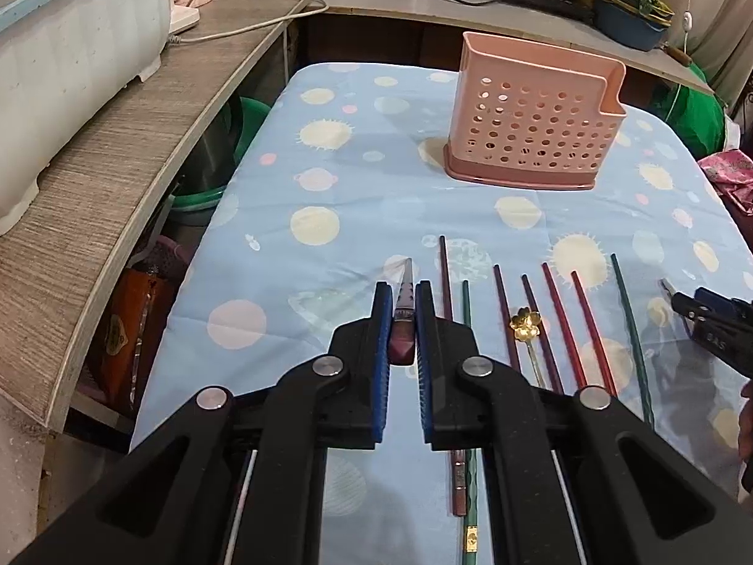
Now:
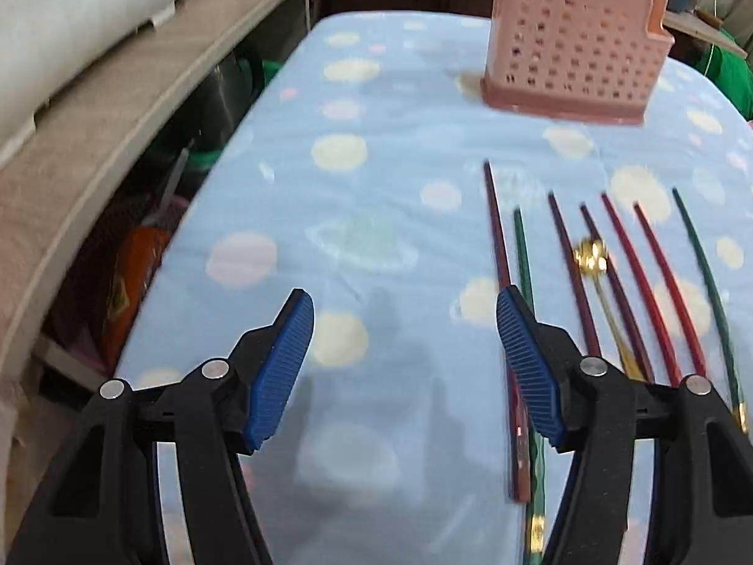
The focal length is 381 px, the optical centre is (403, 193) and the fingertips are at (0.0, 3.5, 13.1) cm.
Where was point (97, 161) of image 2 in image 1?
[108, 240]
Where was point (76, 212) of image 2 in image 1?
[96, 289]
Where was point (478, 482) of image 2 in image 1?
[426, 500]
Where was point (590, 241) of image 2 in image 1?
[525, 310]
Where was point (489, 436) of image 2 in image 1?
[435, 466]
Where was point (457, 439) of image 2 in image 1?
[410, 467]
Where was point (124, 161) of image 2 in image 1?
[130, 238]
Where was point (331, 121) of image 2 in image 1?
[307, 192]
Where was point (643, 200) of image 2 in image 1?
[581, 268]
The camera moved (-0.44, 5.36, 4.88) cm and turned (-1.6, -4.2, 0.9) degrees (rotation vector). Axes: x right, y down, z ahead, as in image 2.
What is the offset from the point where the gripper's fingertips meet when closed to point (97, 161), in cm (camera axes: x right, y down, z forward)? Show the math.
In image 1: (108, 240)
Lens distortion: too large to triangulate
Depth ≈ 19.1 cm
Right of the camera ≈ -20.2 cm
Down from the camera ≈ -2.1 cm
Offset = (right, down, depth) − fingertips = (-20.2, -2.1, 19.1) − (0.0, 3.5, 13.1) = (-20.2, -5.6, 6.0) cm
Is that point where the fingertips would close? no
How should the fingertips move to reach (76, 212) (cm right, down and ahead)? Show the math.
In image 1: (96, 289)
Lens distortion: large, but it mostly cancels out here
Corrected for the turn = (96, 289) rotated by (1.6, 4.2, -0.9) degrees = (143, 277)
Disparity in x = 143 − 76 = 67 px
Pixels from centre = 143 − 403 = -260 px
Depth = (focal length × move right − pixels from centre × move ahead) ÷ disparity = (381 × (-0.44) − (-260) × 4.88) ÷ 67 = (-167.64 − (-1268.8)) ÷ 67 = 1101.16 ÷ 67 = 16.4 cm
Right of the camera ≈ -19.5 cm
Down from the camera ≈ 1.2 cm
Offset = (right, down, depth) − fingertips = (-19.5, 1.2, 16.4) − (0.0, 3.5, 13.1) = (-19.5, -2.3, 3.3) cm
Is that point where the fingertips would close? no
